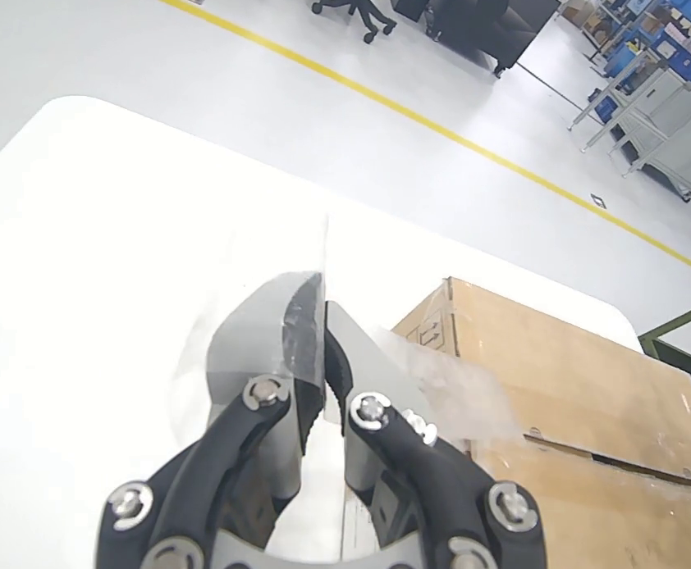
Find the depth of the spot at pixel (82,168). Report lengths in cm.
Looks like 42.4 cm.
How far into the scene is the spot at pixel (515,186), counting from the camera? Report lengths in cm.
Estimated at 249.1 cm.
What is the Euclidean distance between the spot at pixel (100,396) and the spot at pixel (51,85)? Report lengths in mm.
Around 1486 mm.
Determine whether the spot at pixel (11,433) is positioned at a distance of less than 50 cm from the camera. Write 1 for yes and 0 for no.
1
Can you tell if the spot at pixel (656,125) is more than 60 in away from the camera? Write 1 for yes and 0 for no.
1
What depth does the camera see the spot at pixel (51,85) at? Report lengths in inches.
Its depth is about 50.3 in.
